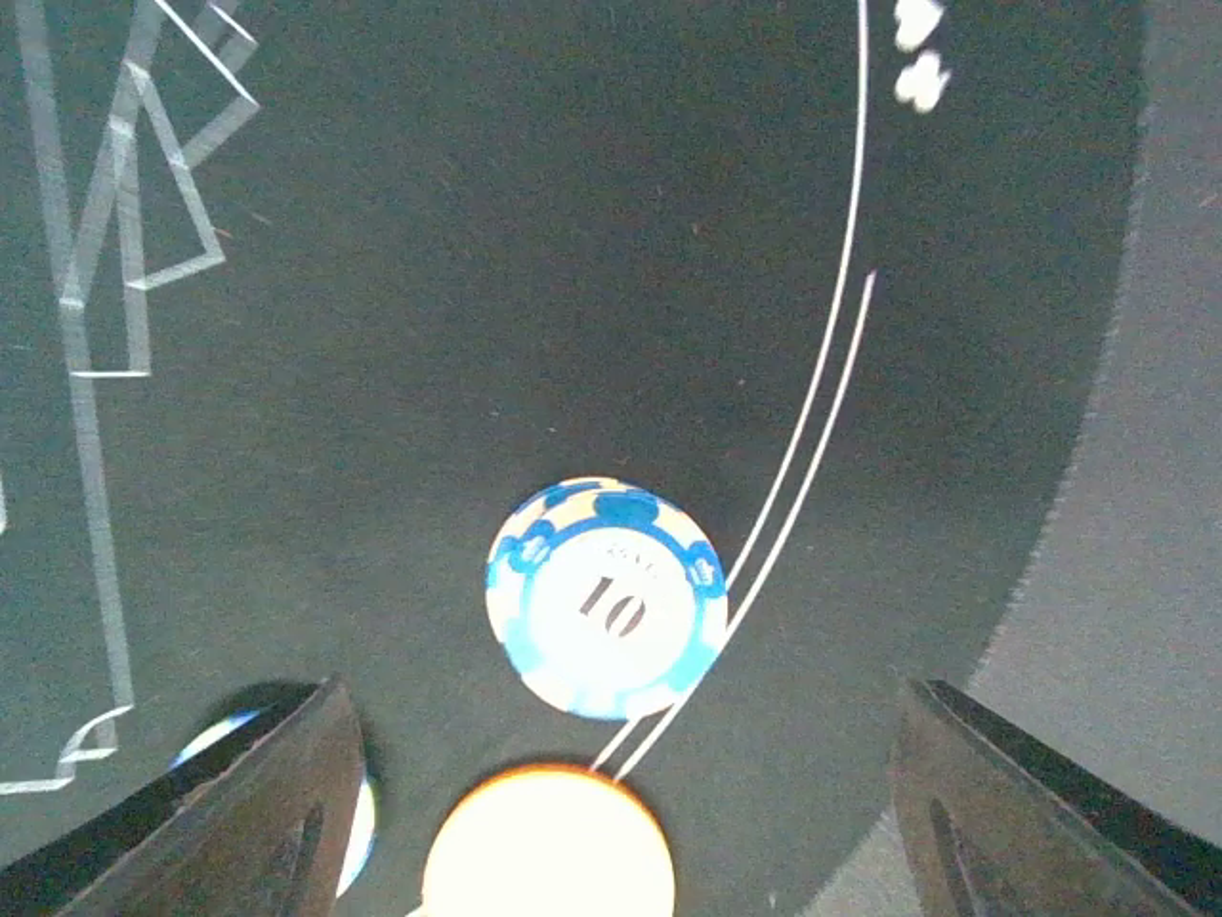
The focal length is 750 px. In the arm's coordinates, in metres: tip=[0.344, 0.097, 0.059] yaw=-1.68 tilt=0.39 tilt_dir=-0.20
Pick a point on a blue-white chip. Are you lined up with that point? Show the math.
Blue-white chip: pixel (608, 597)
Where the gripper would land: (615, 628)
Offset right in the image ≈ -0.002 m
Offset up in the image ≈ 0.006 m
Image right, in the arm's axes = (cos(yaw), sin(yaw)) = (cos(-1.68), sin(-1.68)) = (-0.109, -0.994)
Image up, in the arm's axes = (-sin(yaw), cos(yaw)) = (0.994, -0.109)
Move = offset right · image right + offset up · image up = -0.002 · (-0.109, -0.994) + 0.006 · (0.994, -0.109) = (0.006, 0.001) m
Goal = tip + move = (0.344, 0.097) + (0.006, 0.001) = (0.350, 0.098) m
Distance to move = √(0.006² + 0.001²) = 0.006 m
Lined up (within 0.02 m)? 0.006 < 0.02, so yes
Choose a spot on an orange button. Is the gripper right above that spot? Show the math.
Orange button: pixel (552, 843)
Where the gripper would land: (615, 628)
Offset right in the image ≈ -0.012 m
Offset up in the image ≈ -0.044 m
Image right, in the arm's axes = (cos(yaw), sin(yaw)) = (cos(-1.68), sin(-1.68)) = (-0.109, -0.994)
Image up, in the arm's axes = (-sin(yaw), cos(yaw)) = (0.994, -0.109)
Move = offset right · image right + offset up · image up = -0.012 · (-0.109, -0.994) + (-0.044) · (0.994, -0.109) = (-0.042, 0.017) m
Goal = tip + move = (0.344, 0.097) + (-0.042, 0.017) = (0.302, 0.114) m
Distance to move = √((-0.042)² + 0.017²) = 0.045 m
Lined up (within 0.02 m)? 0.045 ≥ 0.02, so no
